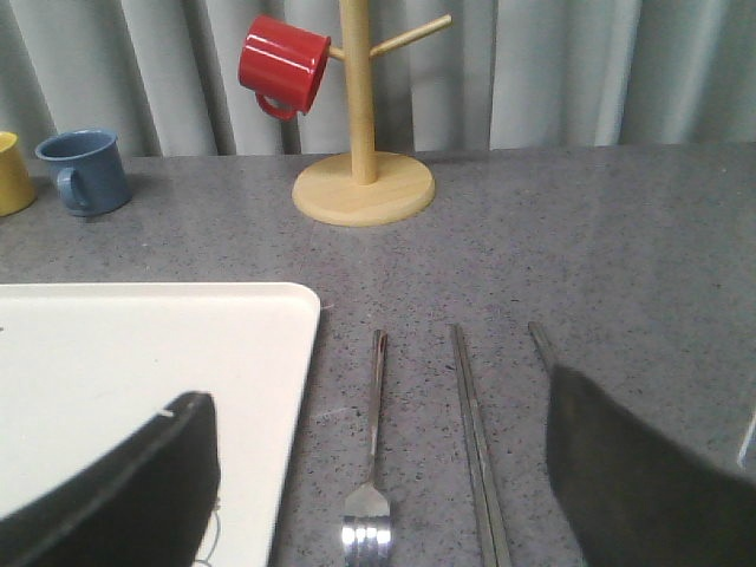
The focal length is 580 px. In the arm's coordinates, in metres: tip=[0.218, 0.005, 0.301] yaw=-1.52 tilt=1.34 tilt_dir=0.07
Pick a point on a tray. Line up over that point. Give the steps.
Tray: at (142, 353)
Where the gripper would land: below the image
Offset right in the image ≈ -0.187 m
Offset up in the image ≈ 0.234 m
Image right, in the arm's axes = (cos(yaw), sin(yaw)) = (cos(-1.52), sin(-1.52)) = (0.051, -0.999)
Image up, in the arm's axes = (-sin(yaw), cos(yaw)) = (0.999, 0.051)
Move = offset right × image right + offset up × image up = -0.187 × (0.051, -0.999) + 0.234 × (0.999, 0.051) = (0.224, 0.199) m
Target = tip + move = (0.218, 0.005) + (0.224, 0.199) = (0.442, 0.204) m
Distance to move = √(0.224² + 0.199²) = 0.300 m
Lined up before moving (within 0.02 m)? 0.300 ≥ 0.02, so no
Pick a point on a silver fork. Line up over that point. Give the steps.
Silver fork: at (372, 449)
Where the gripper would land: below the image
Offset right in the image ≈ -0.024 m
Offset up in the image ≈ 0.145 m
Image right, in the arm's axes = (cos(yaw), sin(yaw)) = (cos(-1.52), sin(-1.52)) = (0.051, -0.999)
Image up, in the arm's axes = (-sin(yaw), cos(yaw)) = (0.999, 0.051)
Move = offset right × image right + offset up × image up = -0.024 × (0.051, -0.999) + 0.145 × (0.999, 0.051) = (0.144, 0.031) m
Target = tip + move = (0.218, 0.005) + (0.144, 0.031) = (0.362, 0.036) m
Distance to move = √(0.144² + 0.031²) = 0.147 m
Lined up before moving (within 0.02 m)? 0.147 ≥ 0.02, so no
